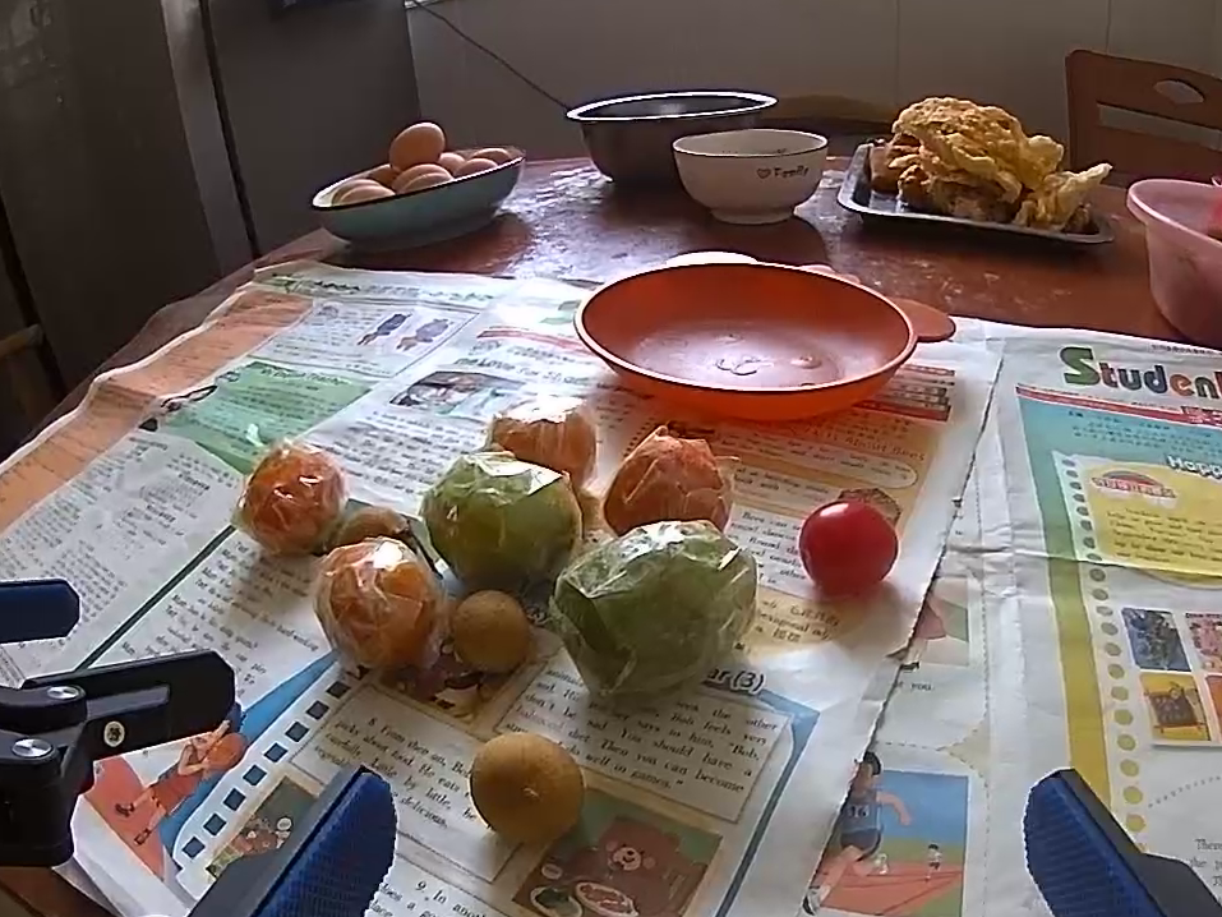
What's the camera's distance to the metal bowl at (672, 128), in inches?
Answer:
From the viewpoint of this photo, the metal bowl at (672, 128) is 22.4 inches away.
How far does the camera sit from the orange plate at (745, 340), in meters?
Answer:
The range from the camera to the orange plate at (745, 340) is 0.372 meters.
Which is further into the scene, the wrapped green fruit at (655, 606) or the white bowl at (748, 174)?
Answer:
As for the wrapped green fruit at (655, 606) and the white bowl at (748, 174), the farther away is the white bowl.
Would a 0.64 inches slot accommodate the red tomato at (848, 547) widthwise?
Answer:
no
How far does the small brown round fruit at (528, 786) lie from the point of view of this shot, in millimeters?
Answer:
Measured from the camera, the small brown round fruit at (528, 786) is 167 millimeters away.
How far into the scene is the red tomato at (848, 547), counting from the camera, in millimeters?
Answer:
The distance from the camera to the red tomato at (848, 547) is 227 millimeters.
